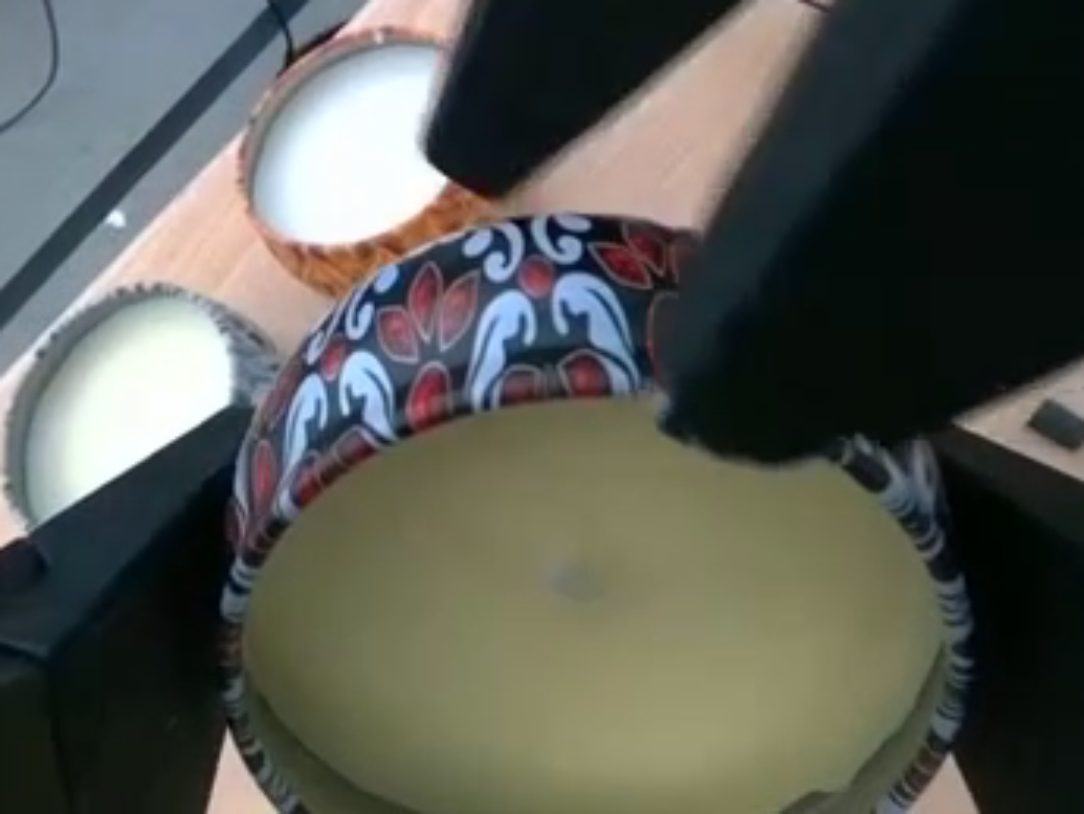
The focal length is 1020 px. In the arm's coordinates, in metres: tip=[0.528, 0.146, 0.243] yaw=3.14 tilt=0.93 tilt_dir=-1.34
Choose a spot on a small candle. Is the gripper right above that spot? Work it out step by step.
Small candle: at (589, 623)
Where the gripper would land: (554, 438)
Gap right in the image ~ 0.004 m
Gap up in the image ~ -0.020 m
Image right, in the arm's axes = (cos(yaw), sin(yaw)) = (cos(3.14), sin(3.14)) = (-1.000, 0.002)
Image up, in the arm's axes = (-sin(yaw), cos(yaw)) = (-0.002, -1.000)
Move = gap right * image right + gap up * image up = 0.004 * (-1.000, 0.002) + (-0.020) * (-0.002, -1.000) = (-0.004, 0.020) m
Target = tip + move = (0.528, 0.146) + (-0.004, 0.020) = (0.524, 0.166) m
Length of the move = sqrt((-0.004)**2 + 0.020**2) = 0.02040 m
Lined up (within 0.02 m)? 0.02040 >= 0.02, so no
